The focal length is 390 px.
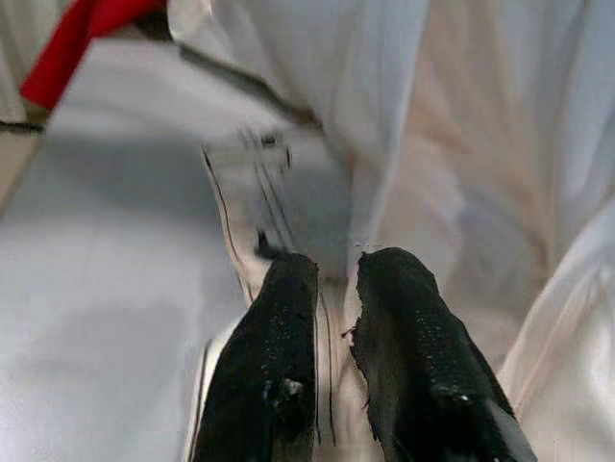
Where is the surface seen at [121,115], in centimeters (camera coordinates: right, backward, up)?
(-12.7, -26.2, 7.6)

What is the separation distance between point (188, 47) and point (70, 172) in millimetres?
199

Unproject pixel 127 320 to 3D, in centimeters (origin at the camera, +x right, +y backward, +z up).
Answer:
(-7.3, -15.6, -3.7)

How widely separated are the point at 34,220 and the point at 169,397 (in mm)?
113

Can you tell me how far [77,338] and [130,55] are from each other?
10.36 inches

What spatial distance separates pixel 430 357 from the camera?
0.197 ft

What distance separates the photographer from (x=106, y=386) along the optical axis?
0.135 meters

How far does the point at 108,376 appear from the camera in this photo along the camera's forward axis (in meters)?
0.138

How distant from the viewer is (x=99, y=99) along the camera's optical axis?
26.8 cm

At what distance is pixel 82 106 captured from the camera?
0.844ft

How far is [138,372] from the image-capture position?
14.0cm

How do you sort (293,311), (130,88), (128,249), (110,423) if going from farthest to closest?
1. (130,88)
2. (128,249)
3. (110,423)
4. (293,311)

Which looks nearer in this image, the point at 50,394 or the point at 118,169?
the point at 50,394

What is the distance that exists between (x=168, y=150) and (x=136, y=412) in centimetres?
16.3

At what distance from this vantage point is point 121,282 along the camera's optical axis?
0.553 ft

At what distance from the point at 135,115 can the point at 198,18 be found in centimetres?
10.1

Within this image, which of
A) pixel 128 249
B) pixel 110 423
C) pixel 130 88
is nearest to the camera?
pixel 110 423

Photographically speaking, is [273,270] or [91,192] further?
[91,192]

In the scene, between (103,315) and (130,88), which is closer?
(103,315)

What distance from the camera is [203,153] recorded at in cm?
24.9

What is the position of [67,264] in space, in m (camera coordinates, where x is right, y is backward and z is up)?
(-0.106, -0.170, -0.016)

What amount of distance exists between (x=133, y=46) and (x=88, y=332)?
0.278 m

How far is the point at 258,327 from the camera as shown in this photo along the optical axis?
67 mm
